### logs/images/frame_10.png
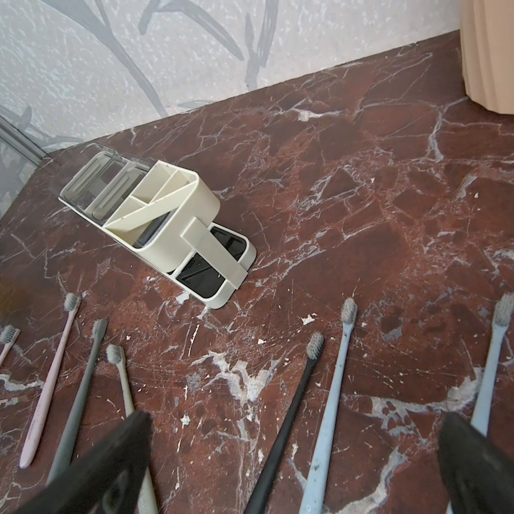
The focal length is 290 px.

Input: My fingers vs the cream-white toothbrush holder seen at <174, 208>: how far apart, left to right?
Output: 10.3 cm left
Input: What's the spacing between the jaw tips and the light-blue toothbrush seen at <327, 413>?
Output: approx. 14.8 cm
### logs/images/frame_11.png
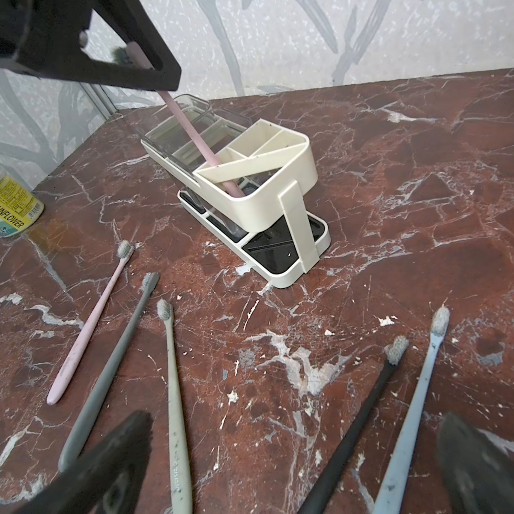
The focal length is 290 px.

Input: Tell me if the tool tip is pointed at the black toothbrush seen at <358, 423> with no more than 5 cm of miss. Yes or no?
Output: no
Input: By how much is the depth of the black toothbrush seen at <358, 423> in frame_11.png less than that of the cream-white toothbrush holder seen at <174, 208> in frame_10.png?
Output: 4.5 cm
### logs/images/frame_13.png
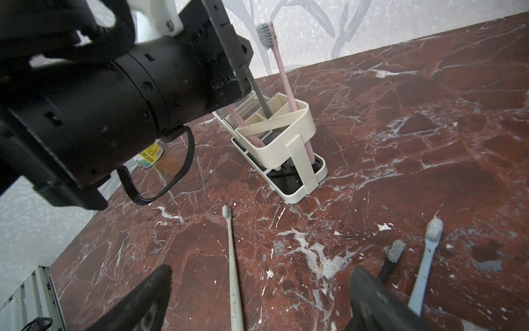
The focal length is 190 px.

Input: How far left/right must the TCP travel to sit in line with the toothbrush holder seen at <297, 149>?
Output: 4.5 cm right
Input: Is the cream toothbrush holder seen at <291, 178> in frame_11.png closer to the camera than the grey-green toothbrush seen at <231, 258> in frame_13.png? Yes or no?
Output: yes
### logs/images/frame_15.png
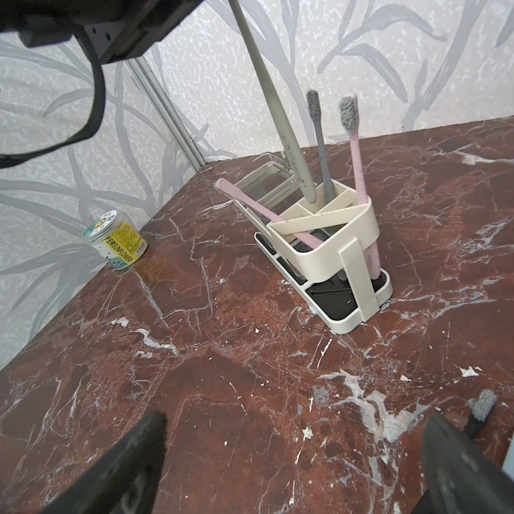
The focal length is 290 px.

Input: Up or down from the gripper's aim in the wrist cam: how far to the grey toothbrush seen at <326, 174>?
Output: 3.0 cm up
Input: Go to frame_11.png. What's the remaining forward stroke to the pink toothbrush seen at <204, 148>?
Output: approx. 18.5 cm
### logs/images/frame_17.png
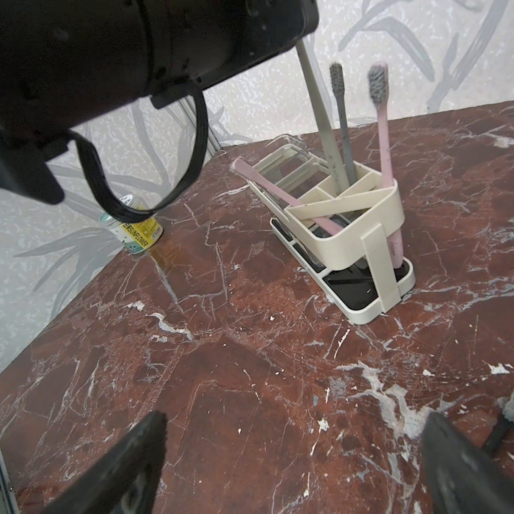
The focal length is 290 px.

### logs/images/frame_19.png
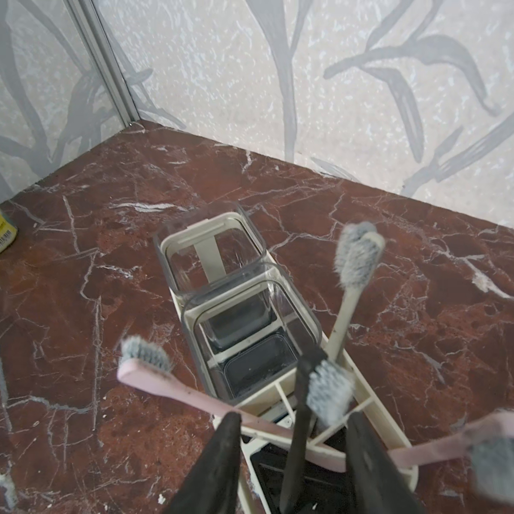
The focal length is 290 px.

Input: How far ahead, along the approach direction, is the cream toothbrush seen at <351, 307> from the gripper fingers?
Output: approx. 4.7 cm
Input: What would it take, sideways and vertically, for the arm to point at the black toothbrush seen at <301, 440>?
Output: 0.3 cm right, 0.8 cm down
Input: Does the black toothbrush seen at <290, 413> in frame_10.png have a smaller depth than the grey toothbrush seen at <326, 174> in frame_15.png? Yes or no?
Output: yes
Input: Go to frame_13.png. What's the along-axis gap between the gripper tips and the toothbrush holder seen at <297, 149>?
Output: approx. 14.4 cm
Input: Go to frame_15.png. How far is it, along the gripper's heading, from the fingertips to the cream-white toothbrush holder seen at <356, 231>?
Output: approx. 16.4 cm
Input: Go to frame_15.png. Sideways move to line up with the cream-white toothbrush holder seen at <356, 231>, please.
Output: 5.3 cm right
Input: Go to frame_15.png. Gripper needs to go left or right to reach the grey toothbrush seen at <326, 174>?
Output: right
